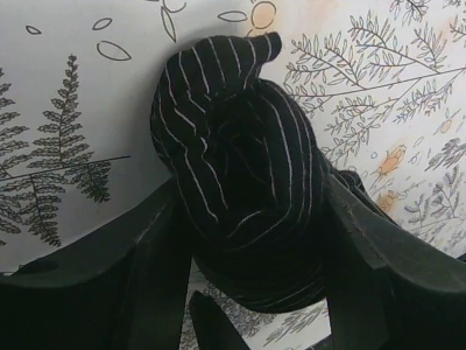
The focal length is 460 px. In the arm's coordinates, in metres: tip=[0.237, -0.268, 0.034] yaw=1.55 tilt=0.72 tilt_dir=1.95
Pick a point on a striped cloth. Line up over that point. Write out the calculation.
Striped cloth: pixel (235, 141)
Going straight down, the gripper lands at: (221, 154)
Error right in the image ~ -0.008 m, after correcting for the viewing angle (in raw pixels, the point is right of the landing spot)
Error up in the image ~ 0.021 m
Image right, in the arm's axes = (cos(yaw), sin(yaw)) = (cos(1.55), sin(1.55)) = (0.021, 1.000)
Image up, in the arm's axes = (-sin(yaw), cos(yaw)) = (-1.000, 0.021)
Move = error right * image right + error up * image up = -0.008 * (0.021, 1.000) + 0.021 * (-1.000, 0.021) = (-0.021, -0.008) m
Goal = tip + move = (0.237, -0.268) + (-0.021, -0.008) = (0.216, -0.276) m
Distance to move = sqrt((-0.021)**2 + (-0.008)**2) = 0.022 m
Lined up to begin with (within 0.02 m)? 0.022 >= 0.02, so no
